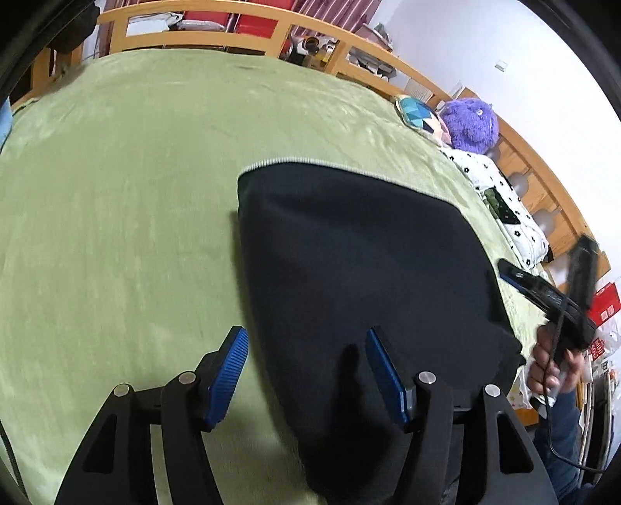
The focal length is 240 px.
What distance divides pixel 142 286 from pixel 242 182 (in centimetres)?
12.7

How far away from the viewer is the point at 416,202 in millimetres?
234

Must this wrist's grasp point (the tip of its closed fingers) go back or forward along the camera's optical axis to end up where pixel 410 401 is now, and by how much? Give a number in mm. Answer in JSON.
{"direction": "back", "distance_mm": 65}

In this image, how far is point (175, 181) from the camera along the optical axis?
23.7 cm

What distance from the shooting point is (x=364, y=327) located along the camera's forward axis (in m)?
0.15

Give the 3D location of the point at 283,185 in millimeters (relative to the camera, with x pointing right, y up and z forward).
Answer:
(-19, 72, 195)

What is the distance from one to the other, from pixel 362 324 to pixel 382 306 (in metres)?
0.02

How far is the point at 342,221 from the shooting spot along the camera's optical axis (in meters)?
0.20

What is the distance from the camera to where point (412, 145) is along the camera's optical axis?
0.67 meters

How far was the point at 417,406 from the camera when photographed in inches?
2.52

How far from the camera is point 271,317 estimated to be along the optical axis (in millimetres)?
153

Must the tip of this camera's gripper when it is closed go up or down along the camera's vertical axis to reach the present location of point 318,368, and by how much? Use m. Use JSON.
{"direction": "down", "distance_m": 0.025}

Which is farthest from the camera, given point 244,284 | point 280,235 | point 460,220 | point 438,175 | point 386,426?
point 438,175

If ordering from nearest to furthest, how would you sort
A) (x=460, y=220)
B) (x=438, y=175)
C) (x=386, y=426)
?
1. (x=386, y=426)
2. (x=460, y=220)
3. (x=438, y=175)

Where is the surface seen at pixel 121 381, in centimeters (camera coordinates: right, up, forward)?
(-13.4, -8.1, 12.1)

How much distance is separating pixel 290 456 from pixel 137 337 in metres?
0.15

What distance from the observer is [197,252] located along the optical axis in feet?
0.66

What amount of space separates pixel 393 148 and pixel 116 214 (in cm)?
62.7

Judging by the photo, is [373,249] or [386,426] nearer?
[386,426]

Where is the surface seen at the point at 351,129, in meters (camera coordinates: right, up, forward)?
(0.114, 0.347, 0.512)

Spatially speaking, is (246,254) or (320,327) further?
(246,254)

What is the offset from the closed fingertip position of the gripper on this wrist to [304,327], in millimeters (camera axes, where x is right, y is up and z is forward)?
(0, -1, 17)

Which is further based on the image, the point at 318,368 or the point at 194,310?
the point at 194,310

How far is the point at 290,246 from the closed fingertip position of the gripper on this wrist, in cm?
6.7

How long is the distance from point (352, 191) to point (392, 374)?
0.17m

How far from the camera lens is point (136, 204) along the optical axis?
201 millimetres
